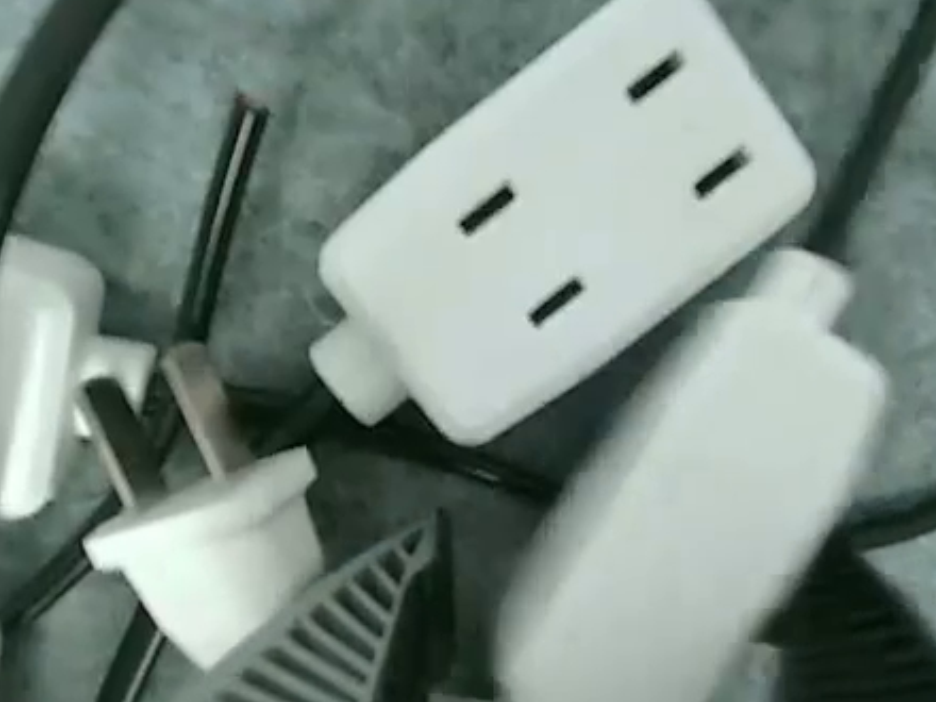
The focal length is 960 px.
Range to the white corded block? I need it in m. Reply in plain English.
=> About 0.101 meters from the camera.
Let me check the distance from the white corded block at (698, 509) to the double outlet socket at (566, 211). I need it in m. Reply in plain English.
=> approx 0.034 meters
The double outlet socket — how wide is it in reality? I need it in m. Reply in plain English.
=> Just about 0.029 meters.
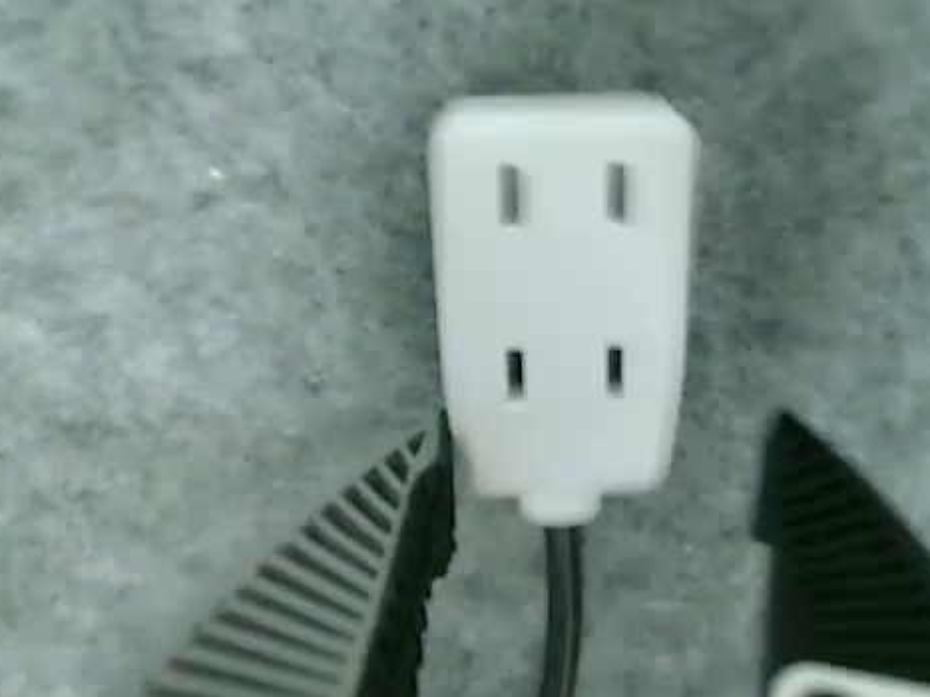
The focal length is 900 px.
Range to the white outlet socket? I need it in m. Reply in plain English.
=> About 0.108 meters from the camera.
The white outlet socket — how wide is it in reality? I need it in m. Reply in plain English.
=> Just about 0.031 meters.
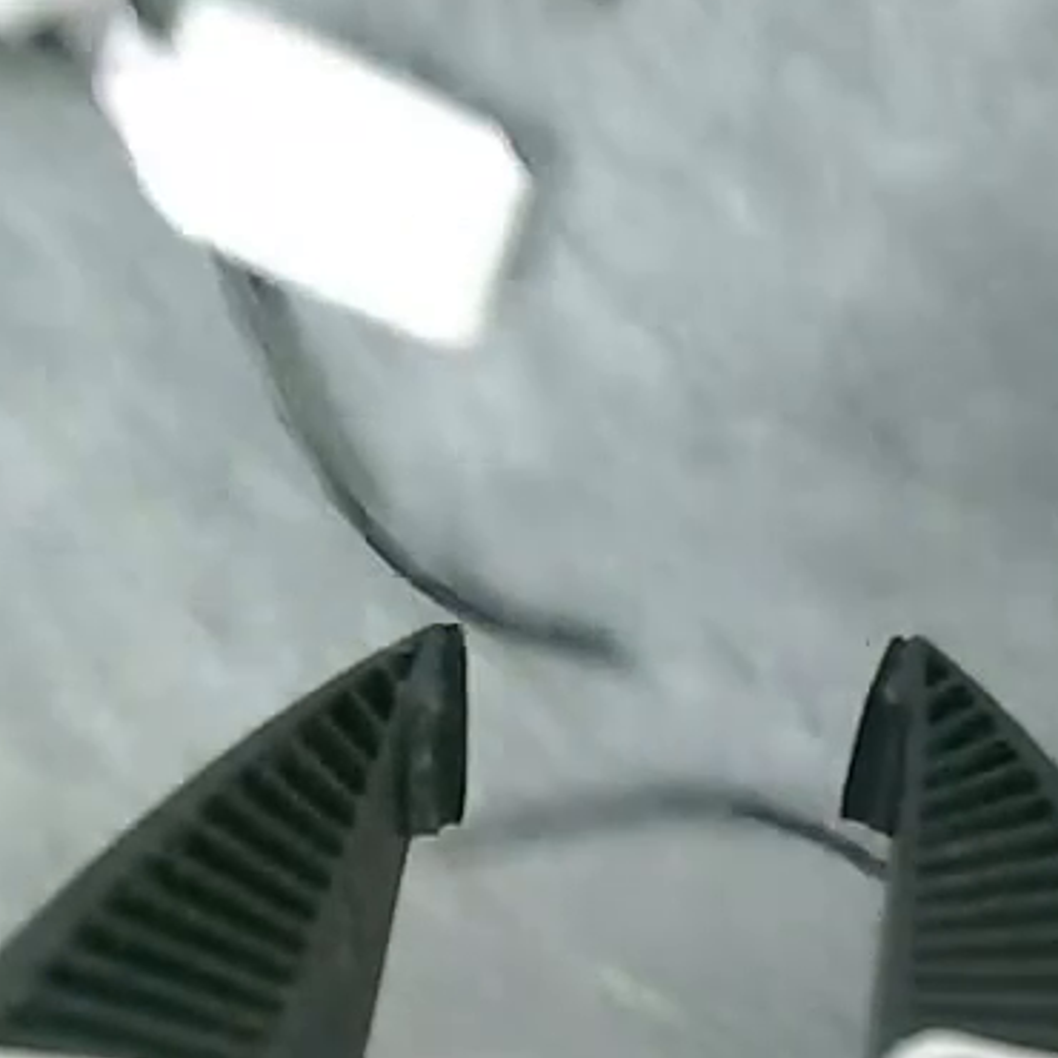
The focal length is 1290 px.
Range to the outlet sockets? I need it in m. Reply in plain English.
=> About 0.189 meters from the camera.
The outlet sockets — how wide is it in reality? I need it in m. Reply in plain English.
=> Just about 0.036 meters.
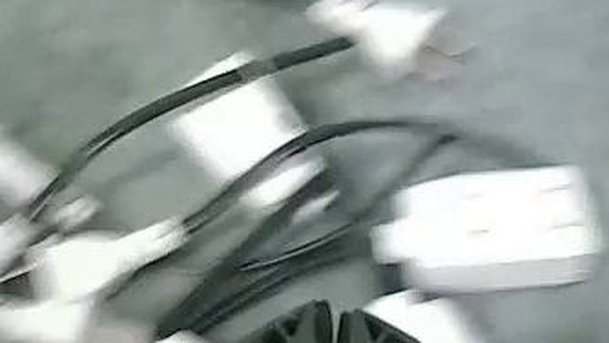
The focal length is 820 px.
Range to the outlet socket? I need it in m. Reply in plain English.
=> About 0.227 meters from the camera.
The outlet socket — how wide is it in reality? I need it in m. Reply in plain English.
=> Just about 0.034 meters.
